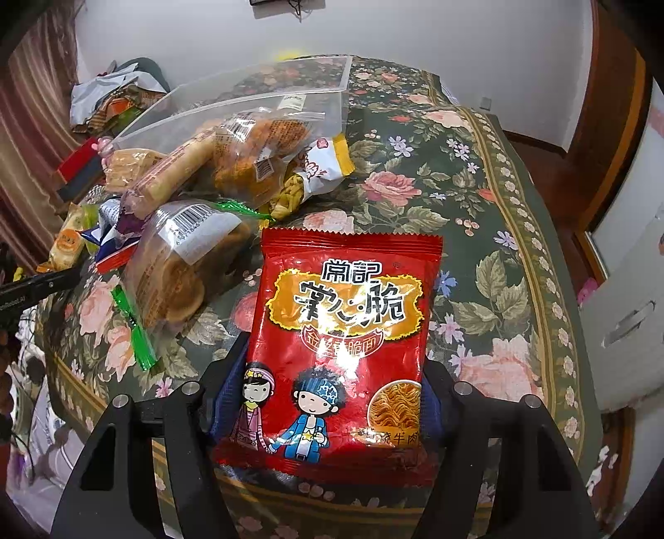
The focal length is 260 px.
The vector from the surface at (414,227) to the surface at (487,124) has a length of 21 cm.
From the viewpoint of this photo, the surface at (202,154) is 15 cm away.
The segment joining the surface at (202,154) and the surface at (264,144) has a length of 5 cm.
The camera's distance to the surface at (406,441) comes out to 7 cm.
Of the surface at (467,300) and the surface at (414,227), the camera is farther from the surface at (414,227).
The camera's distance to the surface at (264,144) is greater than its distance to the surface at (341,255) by 5 cm.
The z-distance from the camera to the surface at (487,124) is 22 cm.
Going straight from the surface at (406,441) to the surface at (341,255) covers 8 cm.
